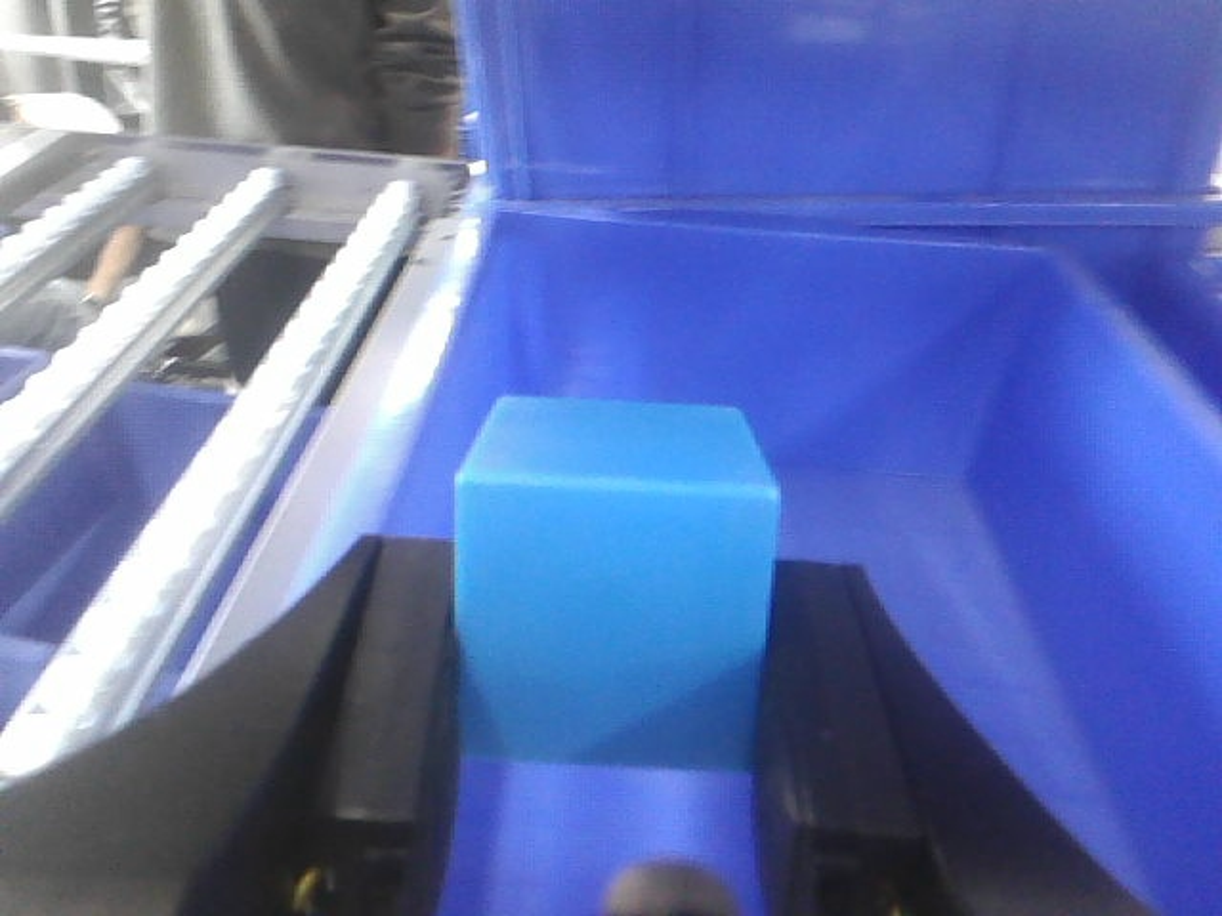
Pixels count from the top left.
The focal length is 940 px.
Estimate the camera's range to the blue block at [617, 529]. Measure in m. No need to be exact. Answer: Roughly 0.10 m from the viewpoint.
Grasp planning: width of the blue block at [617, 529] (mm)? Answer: I'd estimate 33 mm.
